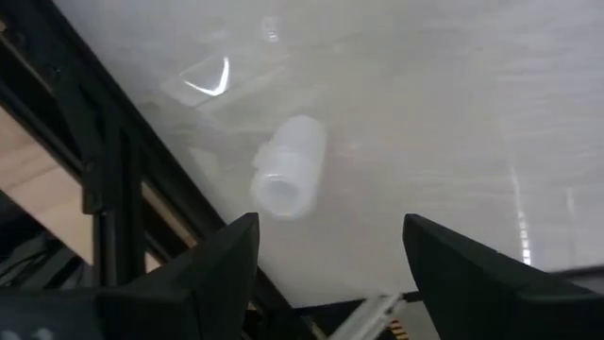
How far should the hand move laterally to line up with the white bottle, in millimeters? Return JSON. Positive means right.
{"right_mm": -19}
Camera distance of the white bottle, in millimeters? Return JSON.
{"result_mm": 164}
